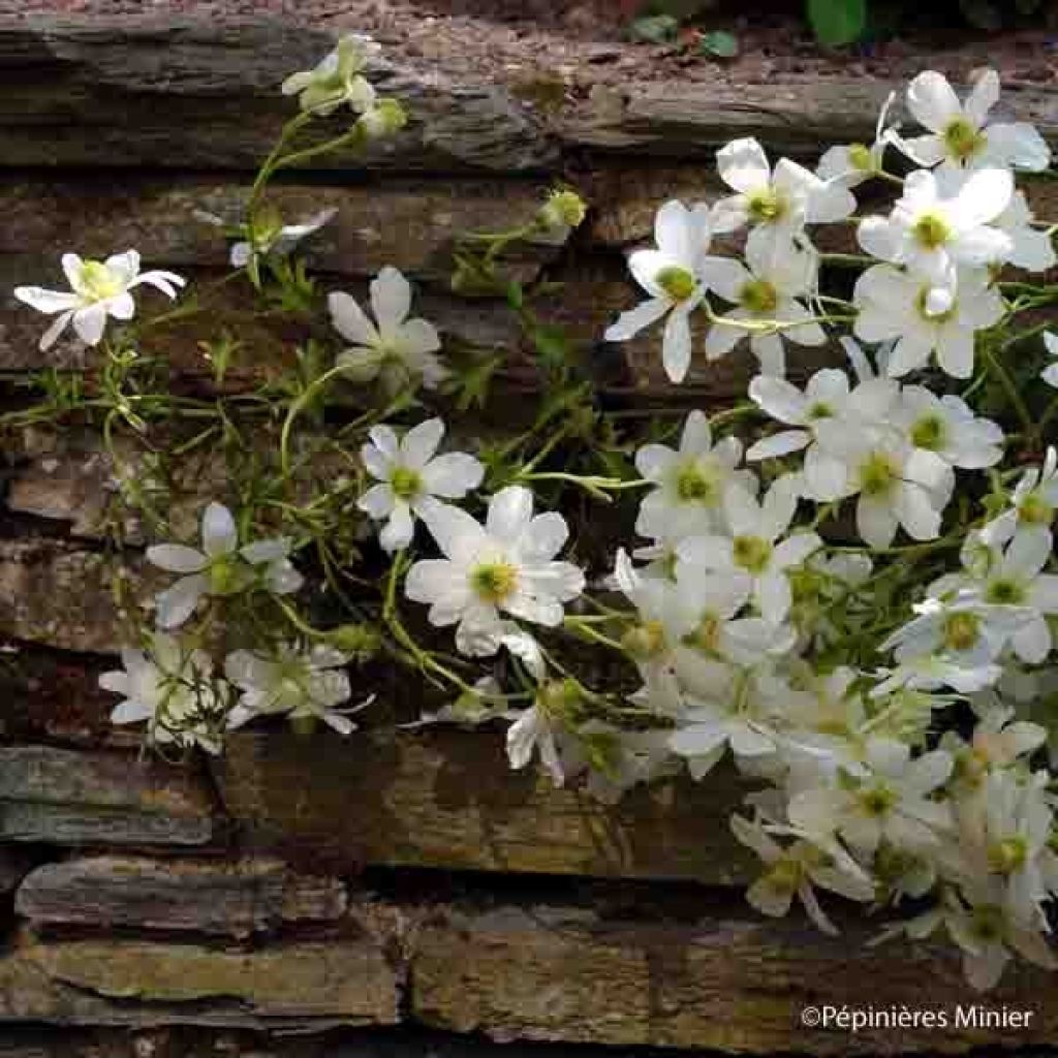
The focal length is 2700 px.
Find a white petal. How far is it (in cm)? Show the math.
Location: (391, 300)
Opposite edges: (390, 336), (391, 265)
Apparent size = √((391 − 390)² + (336 − 265)²) = 71 px
Real size ≈ 1.9 cm
Depth = focal length × real size / apparent size = 2700 × 1.9 / 71 = 72.3 cm
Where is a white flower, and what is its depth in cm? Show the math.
Location: (668, 282)
Opposite edges: (666, 373), (681, 203)
Apparent size = √((681 − 666)² + (373 − 203)²) = 171 px
Real size ≈ 4.4 cm
Depth = focal length × real size / apparent size = 2700 × 4.4 / 171 = 69.5 cm
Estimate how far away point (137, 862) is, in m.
0.79
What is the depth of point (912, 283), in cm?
68.6
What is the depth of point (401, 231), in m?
0.75
